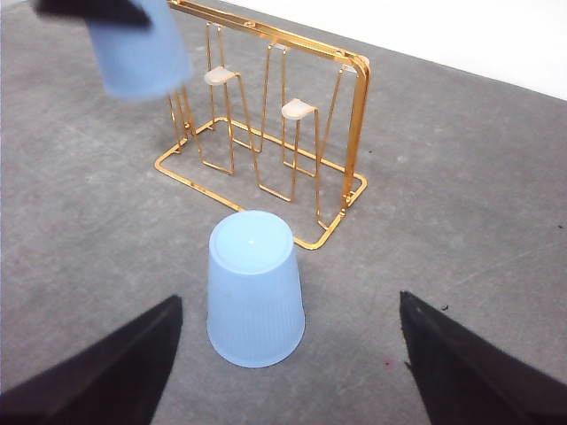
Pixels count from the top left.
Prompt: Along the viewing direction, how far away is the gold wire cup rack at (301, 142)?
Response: 522 mm.

